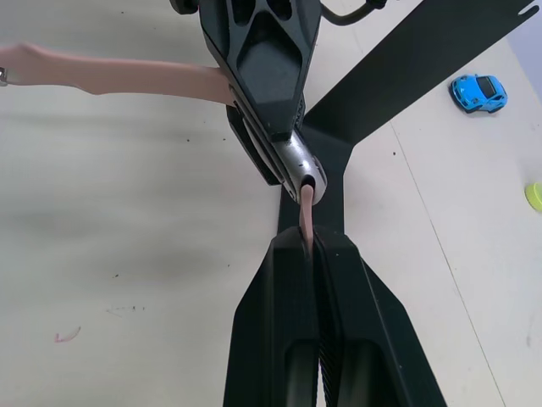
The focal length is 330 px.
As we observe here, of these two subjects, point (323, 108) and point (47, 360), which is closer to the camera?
point (47, 360)

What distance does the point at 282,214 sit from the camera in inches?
9.08

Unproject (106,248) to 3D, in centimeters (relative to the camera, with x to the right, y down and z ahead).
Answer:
(-8.9, 2.3, 17.6)

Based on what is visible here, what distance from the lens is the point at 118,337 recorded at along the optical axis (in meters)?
0.17

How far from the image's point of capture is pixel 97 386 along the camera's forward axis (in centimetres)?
15.5

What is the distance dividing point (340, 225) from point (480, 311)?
17.0 cm

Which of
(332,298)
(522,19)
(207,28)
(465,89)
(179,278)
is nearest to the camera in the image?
(332,298)

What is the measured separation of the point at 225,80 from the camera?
87 millimetres

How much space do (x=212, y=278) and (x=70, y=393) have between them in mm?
85

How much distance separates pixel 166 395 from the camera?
16.7 centimetres

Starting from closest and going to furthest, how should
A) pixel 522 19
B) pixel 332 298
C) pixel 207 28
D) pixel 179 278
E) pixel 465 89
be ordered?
pixel 332 298 → pixel 207 28 → pixel 522 19 → pixel 179 278 → pixel 465 89

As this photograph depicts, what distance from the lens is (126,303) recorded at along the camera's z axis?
173 millimetres

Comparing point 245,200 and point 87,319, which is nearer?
point 87,319

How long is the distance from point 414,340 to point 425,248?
0.26 metres

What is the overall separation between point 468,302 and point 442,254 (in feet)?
0.16

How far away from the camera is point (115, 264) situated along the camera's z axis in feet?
0.58

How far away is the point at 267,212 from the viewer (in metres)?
0.23

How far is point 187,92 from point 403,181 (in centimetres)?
26.5

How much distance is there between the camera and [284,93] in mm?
86

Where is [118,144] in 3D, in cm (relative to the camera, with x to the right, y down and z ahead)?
(-9.2, -3.6, 19.7)

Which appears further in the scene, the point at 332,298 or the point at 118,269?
the point at 118,269

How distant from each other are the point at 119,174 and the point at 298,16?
146mm

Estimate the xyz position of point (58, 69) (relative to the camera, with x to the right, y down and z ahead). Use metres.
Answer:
(-0.059, -0.037, 0.090)
